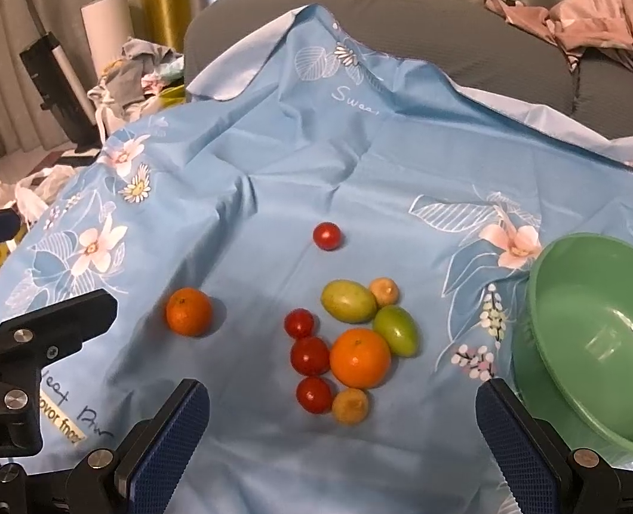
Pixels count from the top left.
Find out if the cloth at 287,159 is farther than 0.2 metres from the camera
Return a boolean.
True
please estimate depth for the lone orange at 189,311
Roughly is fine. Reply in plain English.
The camera sees the lone orange at 189,311 at a depth of 0.29 metres.
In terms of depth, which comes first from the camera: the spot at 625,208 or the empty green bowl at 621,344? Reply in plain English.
Of the spot at 625,208 and the empty green bowl at 621,344, the camera is closer to the empty green bowl at 621,344.
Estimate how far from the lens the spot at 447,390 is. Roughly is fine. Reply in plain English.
The range from the camera to the spot at 447,390 is 0.24 metres.
